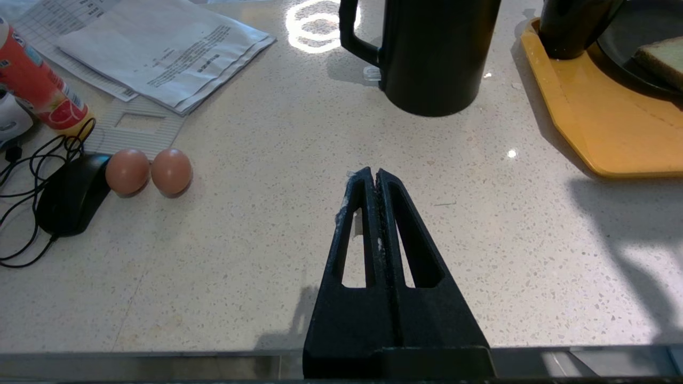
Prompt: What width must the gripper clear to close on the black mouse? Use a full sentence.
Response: In reality, the black mouse is 6.8cm wide.

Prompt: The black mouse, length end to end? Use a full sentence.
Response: Tip to tip, the black mouse measures about 10.5cm.

